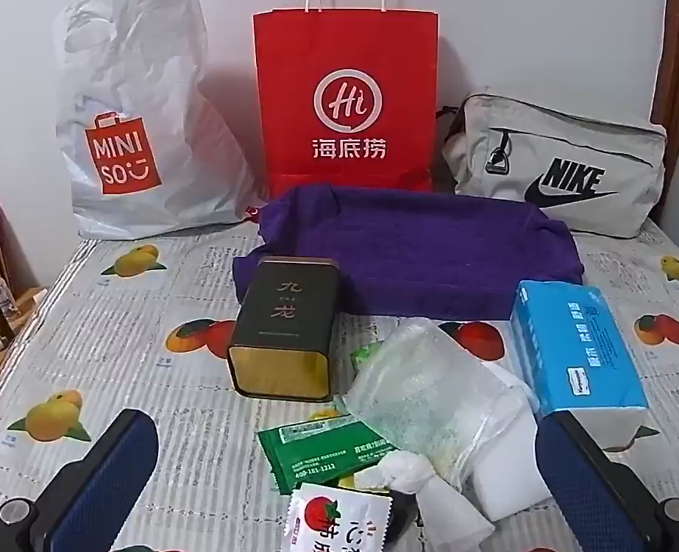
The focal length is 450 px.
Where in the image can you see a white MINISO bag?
(128,120)

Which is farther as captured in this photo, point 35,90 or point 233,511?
point 35,90

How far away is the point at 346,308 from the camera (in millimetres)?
450

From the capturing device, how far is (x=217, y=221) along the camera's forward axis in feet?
1.90

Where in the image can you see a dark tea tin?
(286, 337)

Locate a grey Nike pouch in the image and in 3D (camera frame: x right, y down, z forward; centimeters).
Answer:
(558, 164), at (29.9, -15.4, 55.5)

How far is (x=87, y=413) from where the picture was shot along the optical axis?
34.1cm

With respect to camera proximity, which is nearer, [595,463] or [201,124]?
[595,463]

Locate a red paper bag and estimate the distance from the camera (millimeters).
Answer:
(349, 98), 537 millimeters

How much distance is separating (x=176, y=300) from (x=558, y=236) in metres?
0.45

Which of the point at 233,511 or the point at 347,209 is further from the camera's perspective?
the point at 347,209

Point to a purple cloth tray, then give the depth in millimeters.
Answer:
(415, 245), 548 millimeters

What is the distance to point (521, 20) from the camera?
0.59 m

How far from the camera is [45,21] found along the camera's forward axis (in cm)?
52.5

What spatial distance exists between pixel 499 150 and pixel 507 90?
0.293ft

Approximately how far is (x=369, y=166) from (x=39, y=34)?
1.914 ft

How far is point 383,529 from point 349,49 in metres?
0.50

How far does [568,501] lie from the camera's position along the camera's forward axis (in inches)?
3.29

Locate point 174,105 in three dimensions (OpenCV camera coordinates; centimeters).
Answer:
(-18.4, -19.0, 45.6)

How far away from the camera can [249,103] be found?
0.65 meters

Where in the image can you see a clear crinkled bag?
[422,400]

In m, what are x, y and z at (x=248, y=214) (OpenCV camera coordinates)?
(-0.125, -0.084, 0.606)

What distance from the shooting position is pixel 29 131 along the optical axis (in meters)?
0.62
